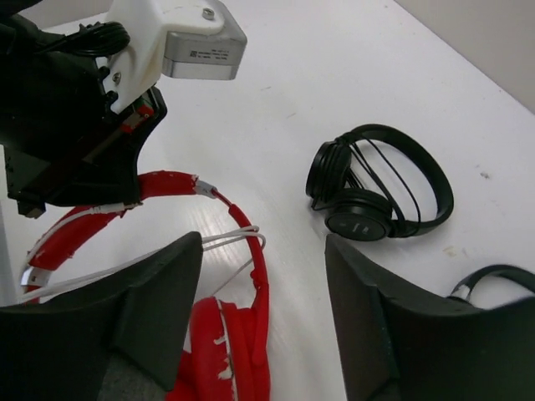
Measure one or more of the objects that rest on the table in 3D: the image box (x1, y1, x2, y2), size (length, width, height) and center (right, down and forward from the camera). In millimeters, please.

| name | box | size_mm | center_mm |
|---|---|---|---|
| black headphones | [306, 124, 454, 241] | [170, 143, 65] | [134, -22, 370] |

